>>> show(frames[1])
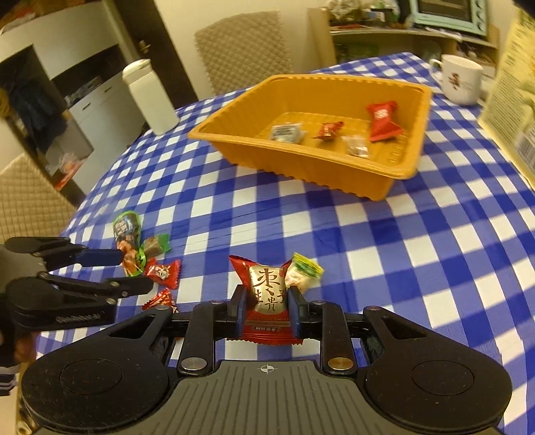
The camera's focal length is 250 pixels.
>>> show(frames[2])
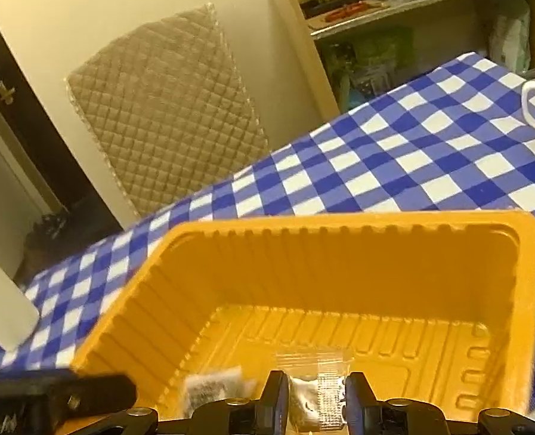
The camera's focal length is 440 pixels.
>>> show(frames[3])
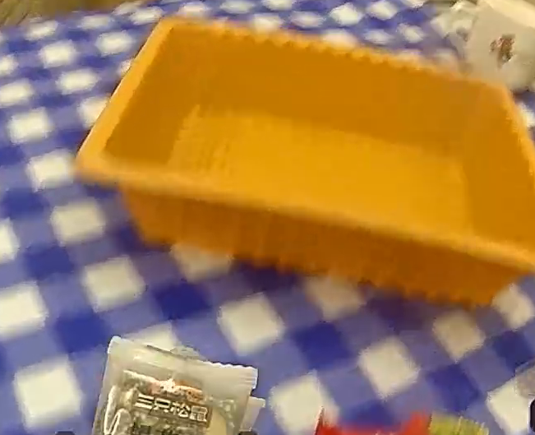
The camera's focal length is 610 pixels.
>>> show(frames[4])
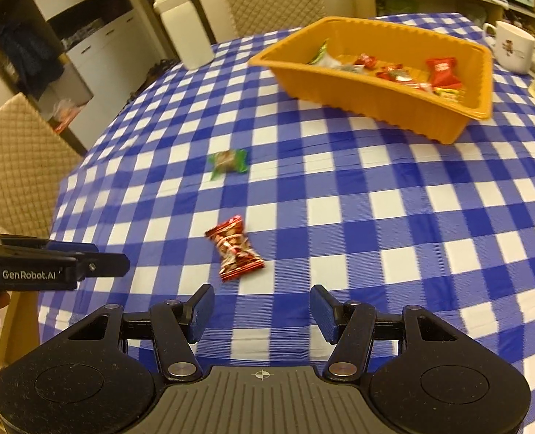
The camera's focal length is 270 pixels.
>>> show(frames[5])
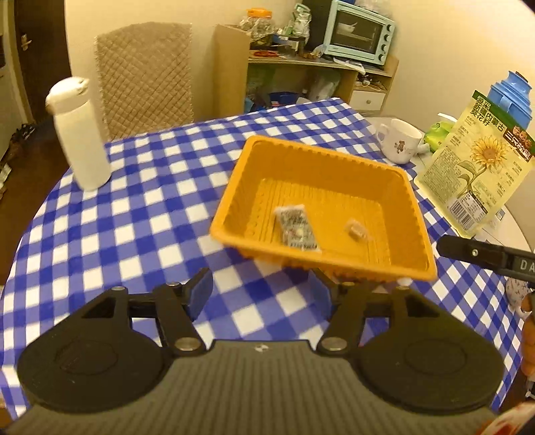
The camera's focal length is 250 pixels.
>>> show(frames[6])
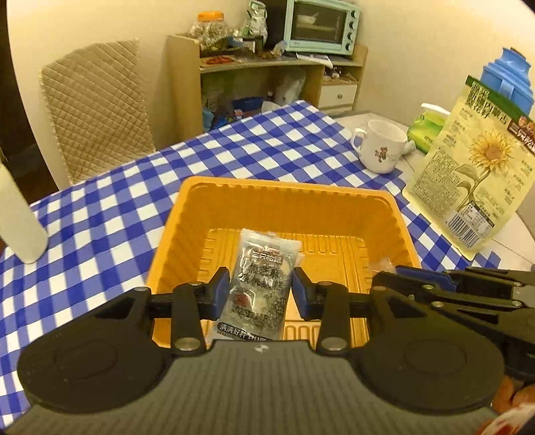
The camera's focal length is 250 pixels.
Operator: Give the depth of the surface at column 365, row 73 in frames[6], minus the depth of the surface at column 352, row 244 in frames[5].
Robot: 0.76 meters
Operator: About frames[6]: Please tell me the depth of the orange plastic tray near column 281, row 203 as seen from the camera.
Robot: approx. 0.31 meters
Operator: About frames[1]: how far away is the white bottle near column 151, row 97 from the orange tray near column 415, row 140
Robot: approx. 0.51 meters
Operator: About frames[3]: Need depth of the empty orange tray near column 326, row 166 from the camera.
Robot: approx. 0.44 meters
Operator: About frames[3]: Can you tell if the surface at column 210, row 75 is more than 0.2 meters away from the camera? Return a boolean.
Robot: true
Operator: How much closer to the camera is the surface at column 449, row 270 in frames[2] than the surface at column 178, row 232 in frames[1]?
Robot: 0.05 meters
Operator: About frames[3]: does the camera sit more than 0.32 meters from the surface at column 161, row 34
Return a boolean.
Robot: true
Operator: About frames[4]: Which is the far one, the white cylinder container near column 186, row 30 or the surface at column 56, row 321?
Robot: the white cylinder container near column 186, row 30
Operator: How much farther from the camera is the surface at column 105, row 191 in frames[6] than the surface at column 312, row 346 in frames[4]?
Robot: 0.20 meters
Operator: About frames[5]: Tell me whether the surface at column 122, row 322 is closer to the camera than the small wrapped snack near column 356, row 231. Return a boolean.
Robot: true
